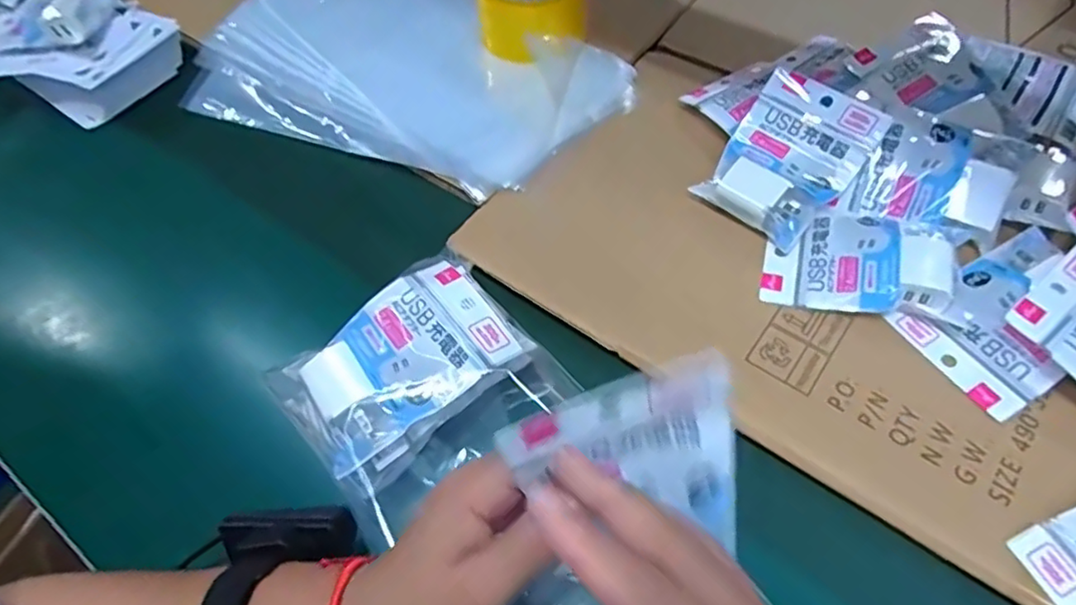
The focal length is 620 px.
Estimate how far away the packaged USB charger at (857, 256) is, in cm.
45.3
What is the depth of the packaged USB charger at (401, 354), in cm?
40.5
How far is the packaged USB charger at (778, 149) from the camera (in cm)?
48.8
